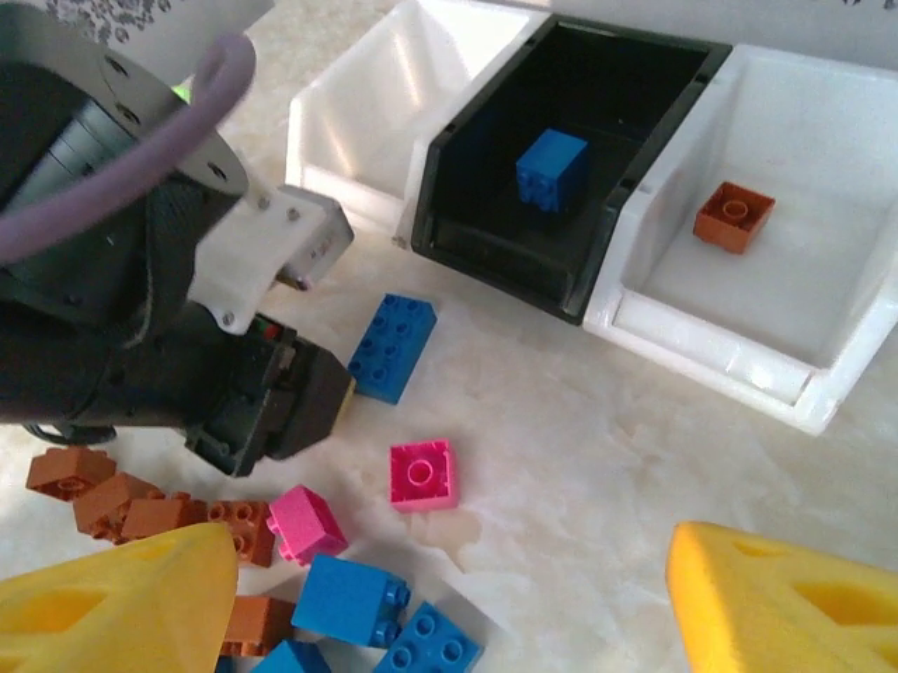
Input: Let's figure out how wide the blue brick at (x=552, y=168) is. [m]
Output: Around 0.041 m
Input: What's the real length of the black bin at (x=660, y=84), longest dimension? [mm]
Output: Around 183 mm
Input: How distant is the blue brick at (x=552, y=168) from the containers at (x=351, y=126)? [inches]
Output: Around 6.4 in
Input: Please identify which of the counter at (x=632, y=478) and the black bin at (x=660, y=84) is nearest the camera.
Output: The counter
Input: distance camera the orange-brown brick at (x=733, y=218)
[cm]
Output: Around 31.5 cm
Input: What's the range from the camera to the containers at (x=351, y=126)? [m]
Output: Around 0.418 m
